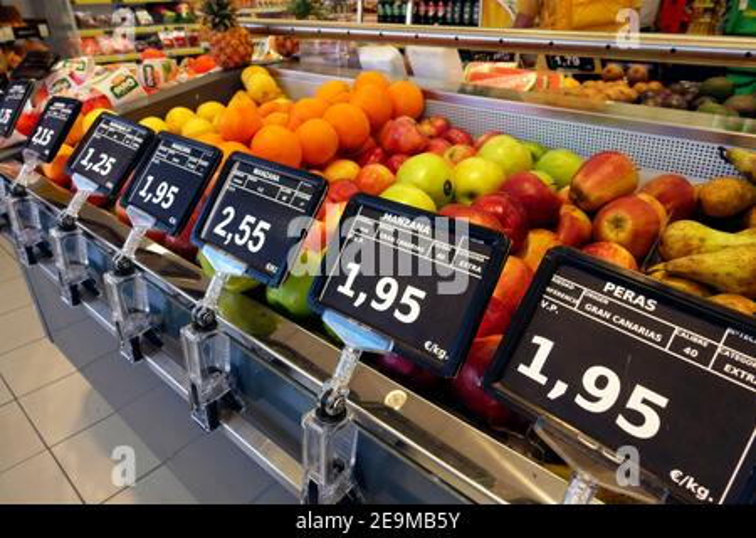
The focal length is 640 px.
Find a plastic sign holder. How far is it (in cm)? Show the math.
Location: (390, 313)
Edges: (303, 498), (437, 216)
Apparent span = √((437 - 303)² + (498 - 216)²) = 312 px
Actual span ≈ 25.2 cm
Depth = focal length · actual span / apparent span = 640 · 25.2 / 312 = 51.7 cm
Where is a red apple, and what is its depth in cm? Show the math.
Location: (474, 384)
Edges: (474, 340), (489, 424)
Apparent span = √((489 - 474)² + (424 - 340)²) = 85 px
Actual span ≈ 7.6 cm
Depth = focal length · actual span / apparent span = 640 · 7.6 / 85 = 57.2 cm
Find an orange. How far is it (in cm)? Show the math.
Location: (278, 145)
Edges: (256, 135), (301, 157)
Apparent span = √((301 - 256)² + (157 - 135)²) = 50 px
Actual span ≈ 6.8 cm
Depth = focal length · actual span / apparent span = 640 · 6.8 / 50 = 87.0 cm
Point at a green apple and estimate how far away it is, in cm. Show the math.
Location: (232, 281)
Edges: (197, 259), (251, 288)
Apparent span = √((251 - 197)² + (288 - 259)²) = 61 px
Actual span ≈ 6.8 cm
Depth = focal length · actual span / apparent span = 640 · 6.8 / 61 = 71.3 cm
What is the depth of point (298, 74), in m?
1.25
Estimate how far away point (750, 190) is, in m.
0.68
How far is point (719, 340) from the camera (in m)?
0.42
